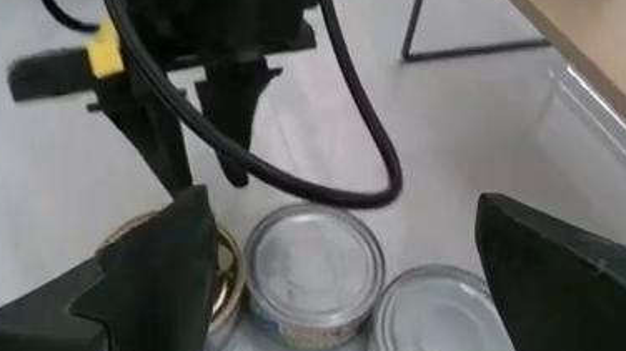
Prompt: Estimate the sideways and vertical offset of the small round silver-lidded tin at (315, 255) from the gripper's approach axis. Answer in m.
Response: left by 0.003 and down by 0.138

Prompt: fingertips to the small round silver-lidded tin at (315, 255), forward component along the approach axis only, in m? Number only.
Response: 0.182

